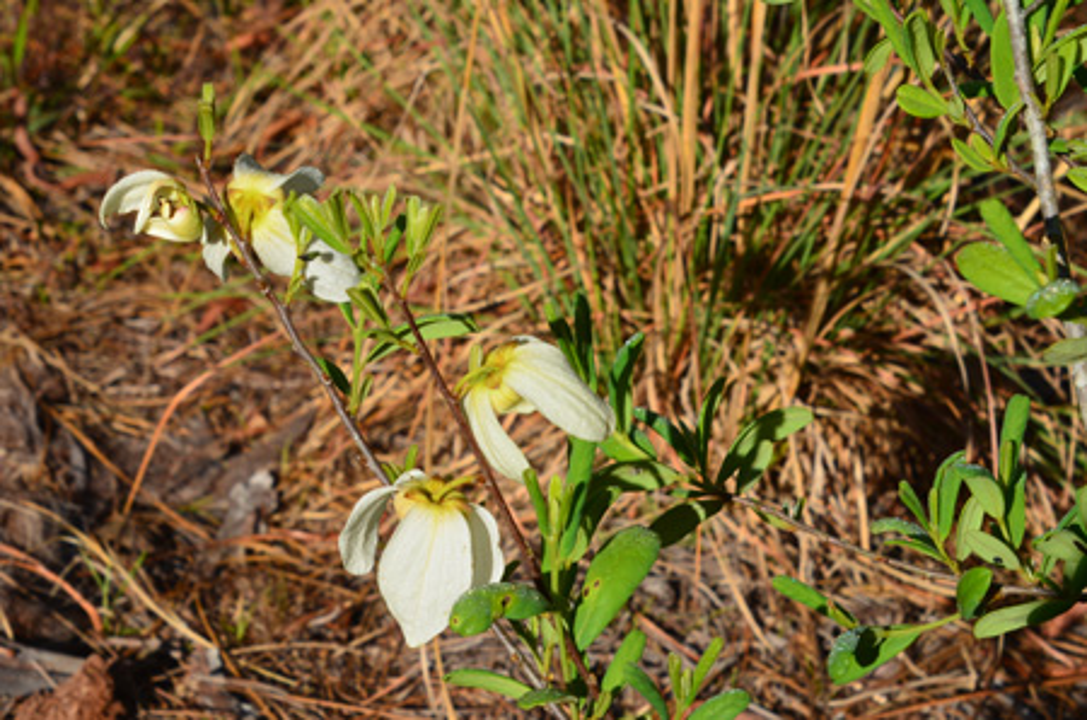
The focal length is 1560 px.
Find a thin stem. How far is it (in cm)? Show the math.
Position in the image: (486, 474)
Edges: (390, 281), (593, 697)
Apparent span = sqrt((593 - 390)^2 + (697 - 281)^2) = 463 px
Actual span ≈ 14.8 cm
Depth = focal length * actual span / apparent span = 1560 * 14.8 / 463 = 49.9 cm
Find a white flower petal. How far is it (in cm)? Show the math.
Position in the image: (426, 571)
Edges: (411, 646), (440, 511)
Apparent span = sqrt((440 - 411)^2 + (646 - 511)^2) = 138 px
Actual span ≈ 4.3 cm
Depth = focal length * actual span / apparent span = 1560 * 4.3 / 138 = 48.6 cm
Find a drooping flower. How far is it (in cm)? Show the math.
Position in the image: (423, 549)
Edges: (402, 477), (445, 626)
Apparent span = sqrt((445 - 402)^2 + (626 - 477)^2) = 155 px
Actual span ≈ 4.9 cm
Depth = focal length * actual span / apparent span = 1560 * 4.9 / 155 = 49.3 cm
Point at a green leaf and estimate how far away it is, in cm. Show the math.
Position in the image: (612, 581)
Edges: (576, 643), (646, 530)
Apparent span = sqrt((646 - 576)^2 + (643 - 530)^2) = 133 px
Actual span ≈ 4.3 cm
Depth = focal length * actual span / apparent span = 1560 * 4.3 / 133 = 50.4 cm
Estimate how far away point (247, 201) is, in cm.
51.4
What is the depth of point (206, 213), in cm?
51.0
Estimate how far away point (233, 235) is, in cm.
50.3
